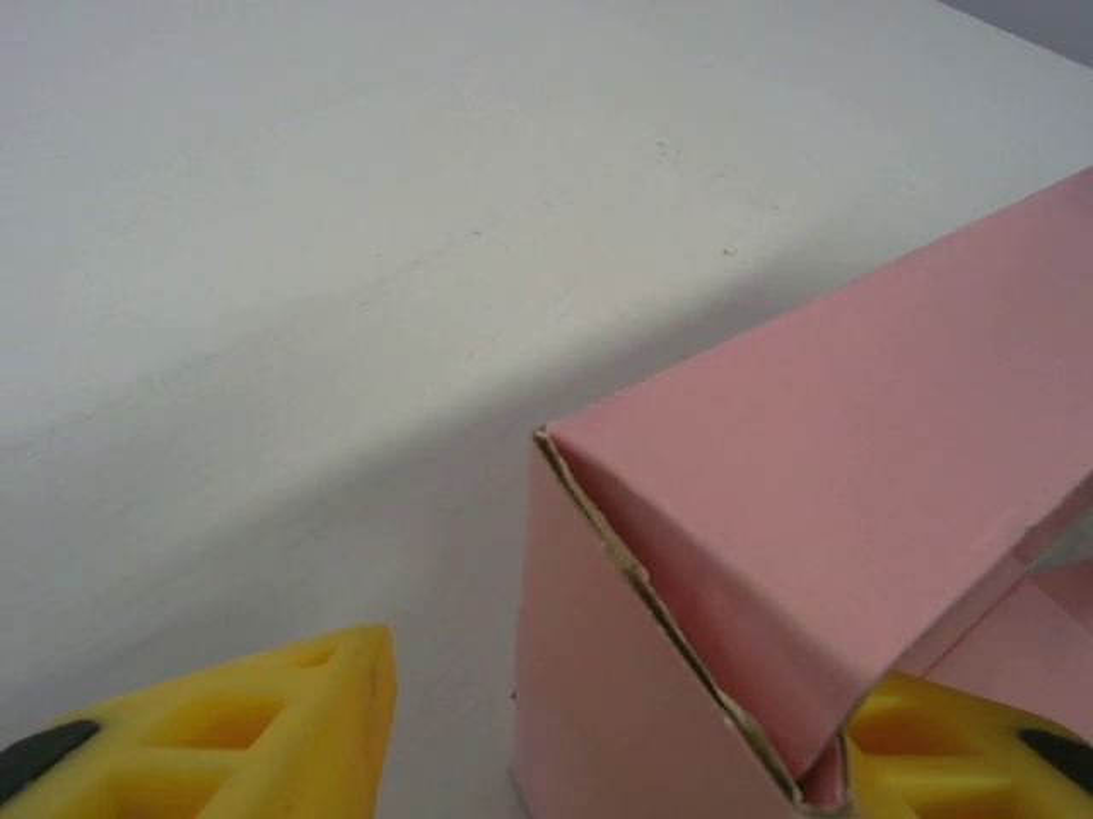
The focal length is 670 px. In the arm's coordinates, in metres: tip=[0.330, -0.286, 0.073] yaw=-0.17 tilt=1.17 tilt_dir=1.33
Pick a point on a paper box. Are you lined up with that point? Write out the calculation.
Paper box: pixel (820, 478)
Where the gripper would land if lowered vertically: (554, 657)
Error right in the image ~ 0.022 m
Error up in the image ~ 0.005 m
Image right, in the arm's axes = (cos(yaw), sin(yaw)) = (cos(-0.17), sin(-0.17)) = (0.986, -0.169)
Image up, in the arm's axes = (-sin(yaw), cos(yaw)) = (0.169, 0.986)
Move = error right * image right + error up * image up = 0.022 * (0.986, -0.169) + 0.005 * (0.169, 0.986) = (0.023, 0.001) m
Target = tip + move = (0.330, -0.286) + (0.023, 0.001) = (0.353, -0.285) m
Length of the move = sqrt(0.023**2 + 0.001**2) = 0.023 m
Lined up (within 0.02 m)? 0.023 >= 0.02, so no
